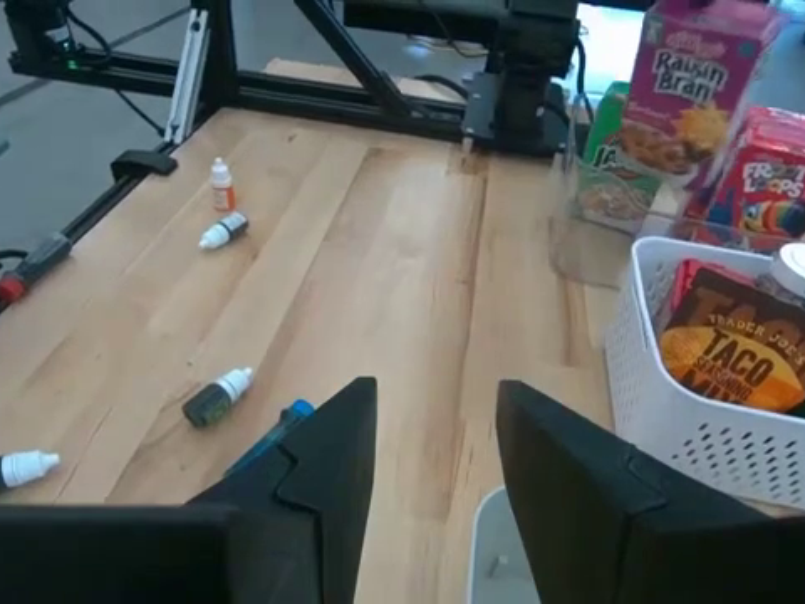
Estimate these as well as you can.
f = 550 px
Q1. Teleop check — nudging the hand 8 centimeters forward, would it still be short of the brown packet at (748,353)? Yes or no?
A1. yes

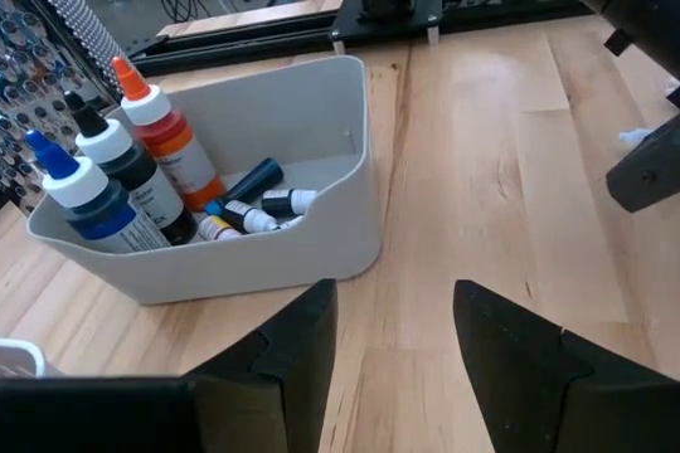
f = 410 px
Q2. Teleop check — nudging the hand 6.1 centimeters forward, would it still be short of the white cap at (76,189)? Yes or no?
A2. yes

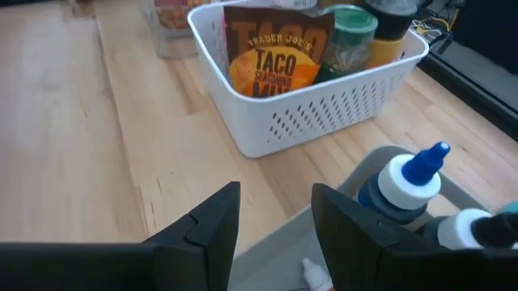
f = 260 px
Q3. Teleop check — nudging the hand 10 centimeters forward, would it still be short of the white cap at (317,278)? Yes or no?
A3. no

